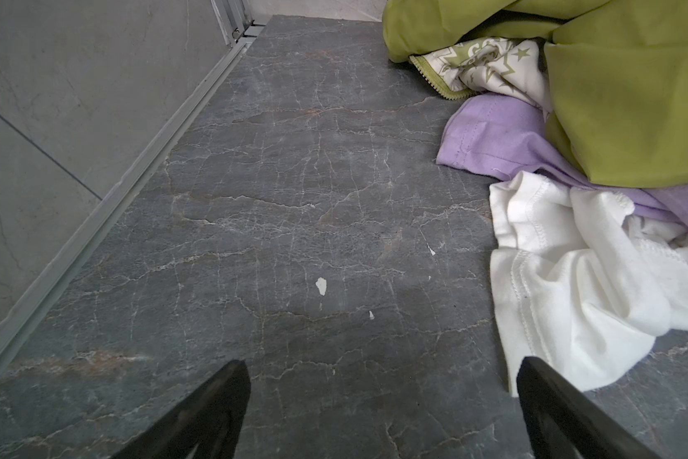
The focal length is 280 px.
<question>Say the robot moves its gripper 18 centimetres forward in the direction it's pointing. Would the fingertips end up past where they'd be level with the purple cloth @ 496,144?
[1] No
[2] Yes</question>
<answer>2</answer>
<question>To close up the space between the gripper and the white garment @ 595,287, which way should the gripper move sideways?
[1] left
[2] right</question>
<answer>2</answer>
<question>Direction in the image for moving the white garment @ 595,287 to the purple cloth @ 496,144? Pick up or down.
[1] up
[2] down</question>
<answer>1</answer>
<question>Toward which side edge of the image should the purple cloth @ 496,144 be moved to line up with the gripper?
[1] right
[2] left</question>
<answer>2</answer>
